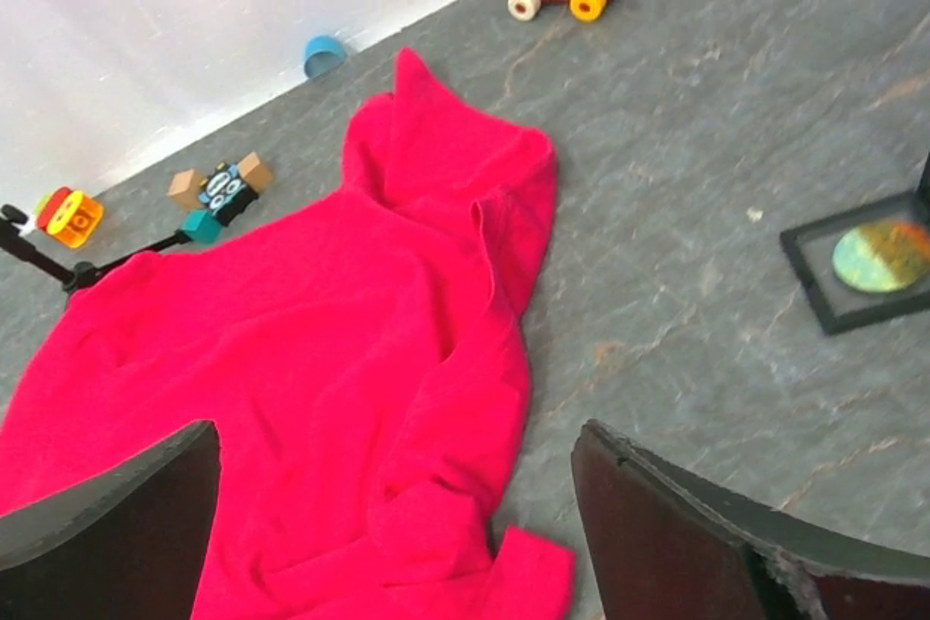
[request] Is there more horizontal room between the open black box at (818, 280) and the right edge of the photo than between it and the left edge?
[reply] No
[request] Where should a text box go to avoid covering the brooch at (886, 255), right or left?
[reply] Left
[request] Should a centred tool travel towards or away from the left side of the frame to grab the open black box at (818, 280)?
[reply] Away from
